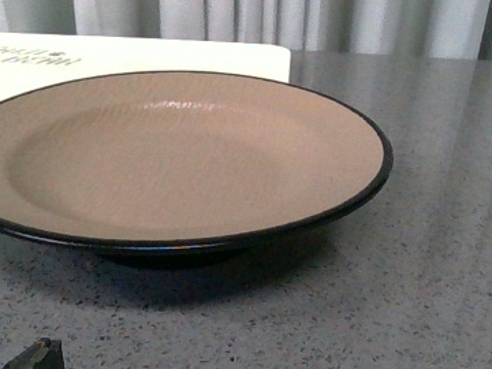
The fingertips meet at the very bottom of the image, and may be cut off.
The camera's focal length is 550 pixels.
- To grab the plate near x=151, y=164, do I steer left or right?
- left
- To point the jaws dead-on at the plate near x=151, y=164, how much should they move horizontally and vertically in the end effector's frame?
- left 0.054 meters, down 0.054 meters
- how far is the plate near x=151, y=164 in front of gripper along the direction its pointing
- about 0.217 meters
